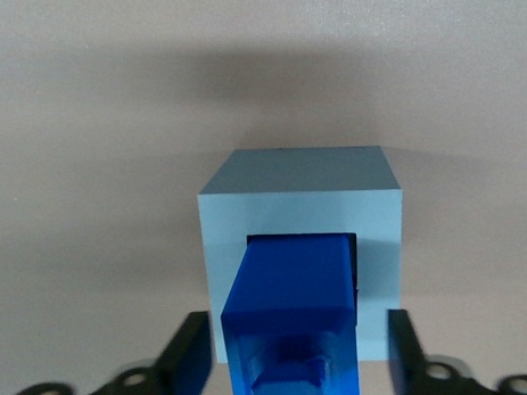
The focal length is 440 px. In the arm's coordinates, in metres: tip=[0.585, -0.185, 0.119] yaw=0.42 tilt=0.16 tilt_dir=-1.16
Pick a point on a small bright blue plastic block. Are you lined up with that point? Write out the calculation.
Small bright blue plastic block: pixel (290, 313)
Spot straight below the gripper: (301, 317)
Gap right in the picture ≈ -0.002 m
Gap up in the picture ≈ 0.008 m
Picture right, in the arm's axes = (cos(yaw), sin(yaw)) = (cos(0.42), sin(0.42)) = (0.913, 0.408)
Picture up, in the arm's axes = (-sin(yaw), cos(yaw)) = (-0.408, 0.913)
Move = gap right · picture right + gap up · picture up = -0.002 · (0.913, 0.408) + 0.008 · (-0.408, 0.913) = (-0.005, 0.006) m
Target = tip + move = (0.585, -0.185) + (-0.005, 0.006) = (0.580, -0.179) m
Length of the move = √((-0.005)² + 0.006²) = 0.008 m
Lined up (within 0.02 m)? 0.008 < 0.02, so yes
